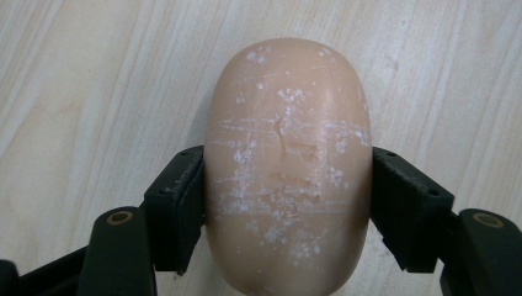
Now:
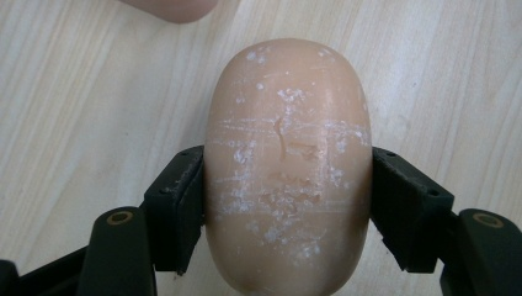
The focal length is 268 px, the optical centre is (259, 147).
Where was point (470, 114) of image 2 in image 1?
[464, 57]
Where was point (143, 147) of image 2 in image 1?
[106, 86]
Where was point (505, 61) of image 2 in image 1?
[505, 0]
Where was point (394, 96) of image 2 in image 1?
[381, 37]
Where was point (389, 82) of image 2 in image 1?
[376, 21]
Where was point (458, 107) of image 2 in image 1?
[451, 50]
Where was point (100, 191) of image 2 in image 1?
[58, 133]
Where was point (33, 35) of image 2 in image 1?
out of view
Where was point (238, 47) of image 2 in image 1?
out of view
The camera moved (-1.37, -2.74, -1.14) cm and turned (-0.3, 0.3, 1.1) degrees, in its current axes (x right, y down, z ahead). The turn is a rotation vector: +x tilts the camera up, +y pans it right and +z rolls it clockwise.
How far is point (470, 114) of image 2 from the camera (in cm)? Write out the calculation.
Same point in image 1: (464, 57)
Lens distortion: small
Without the rotation = (464, 57) rotated by (0.3, -0.3, -1.1) degrees = (460, 52)
Shift in y = 52 − 114 = -62 px
Pixels from centre = 52 − 147 = -95 px
Depth = (focal length × move down − pixels from centre × move ahead) ÷ shift = (268 × (-2.74) − (-95) × (-1.14)) ÷ (-62) = (-734.32 − 108.3) ÷ (-62) = -842.62 ÷ (-62) = 13.6 cm
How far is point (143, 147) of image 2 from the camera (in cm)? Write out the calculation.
Same point in image 1: (106, 86)
Lens distortion: small
Without the rotation = (106, 86) rotated by (0.3, -0.3, -1.1) degrees = (103, 87)
Shift in y = 87 − 147 = -60 px
Pixels from centre = 87 − 147 = -60 px
Depth = (focal length × move down − pixels from centre × move ahead) ÷ shift = (268 × (-2.74) − (-60) × (-1.14)) ÷ (-60) = (-734.32 − 68.4) ÷ (-60) = -802.72 ÷ (-60) = 13.4 cm
